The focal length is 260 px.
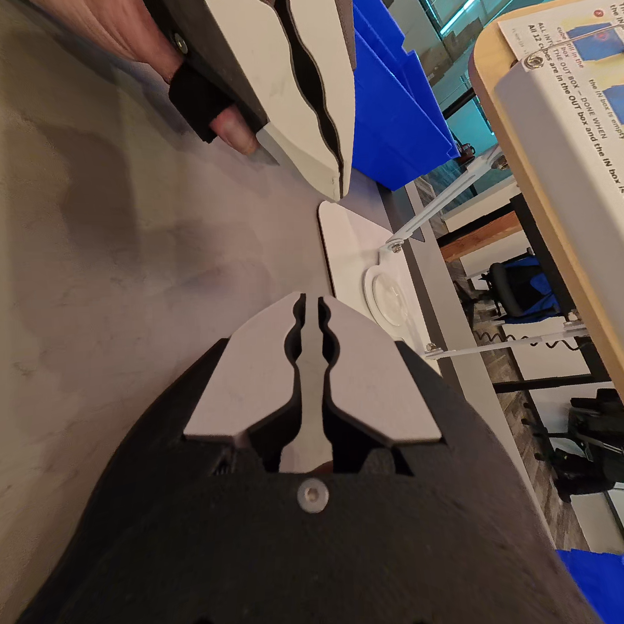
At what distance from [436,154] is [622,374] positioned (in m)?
0.33

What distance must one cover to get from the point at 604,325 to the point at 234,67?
0.736 feet

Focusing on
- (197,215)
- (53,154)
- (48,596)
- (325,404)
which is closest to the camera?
(48,596)

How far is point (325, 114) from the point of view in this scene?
5.04 inches

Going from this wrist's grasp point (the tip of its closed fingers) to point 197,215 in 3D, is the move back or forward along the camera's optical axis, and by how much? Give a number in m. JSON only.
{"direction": "forward", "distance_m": 0.031}

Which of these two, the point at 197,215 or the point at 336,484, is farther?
the point at 197,215

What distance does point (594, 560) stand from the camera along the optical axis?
0.26 metres

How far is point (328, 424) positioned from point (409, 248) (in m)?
0.39

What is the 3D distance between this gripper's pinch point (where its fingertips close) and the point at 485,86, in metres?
0.20

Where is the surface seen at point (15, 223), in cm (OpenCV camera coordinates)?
(-12.9, -3.8, 11.4)

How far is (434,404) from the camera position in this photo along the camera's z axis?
7.3 centimetres

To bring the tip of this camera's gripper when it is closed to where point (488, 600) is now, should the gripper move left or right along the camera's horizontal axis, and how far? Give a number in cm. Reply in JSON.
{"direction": "right", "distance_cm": 2.5}

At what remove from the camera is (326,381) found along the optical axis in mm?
79

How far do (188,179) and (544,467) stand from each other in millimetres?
4586

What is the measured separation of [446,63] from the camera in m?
4.90

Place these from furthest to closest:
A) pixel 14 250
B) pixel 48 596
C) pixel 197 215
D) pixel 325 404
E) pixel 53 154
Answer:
pixel 197 215, pixel 53 154, pixel 14 250, pixel 325 404, pixel 48 596

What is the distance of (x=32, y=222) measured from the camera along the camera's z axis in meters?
0.12

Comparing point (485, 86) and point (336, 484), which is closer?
point (336, 484)

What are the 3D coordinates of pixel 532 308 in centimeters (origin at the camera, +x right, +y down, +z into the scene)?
(207.2, -3.2, 245.6)

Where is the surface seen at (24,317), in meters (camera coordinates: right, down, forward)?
(-0.117, 0.002, 0.106)

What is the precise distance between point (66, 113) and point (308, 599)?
226 mm

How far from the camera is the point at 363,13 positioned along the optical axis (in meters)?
0.36

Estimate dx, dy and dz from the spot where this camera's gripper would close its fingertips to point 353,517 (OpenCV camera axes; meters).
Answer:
(0.007, 0.045, -0.098)

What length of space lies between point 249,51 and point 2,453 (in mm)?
174

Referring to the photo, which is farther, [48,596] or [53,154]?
[53,154]

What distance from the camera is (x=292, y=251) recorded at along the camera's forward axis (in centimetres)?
22.8

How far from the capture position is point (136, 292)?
0.448 feet
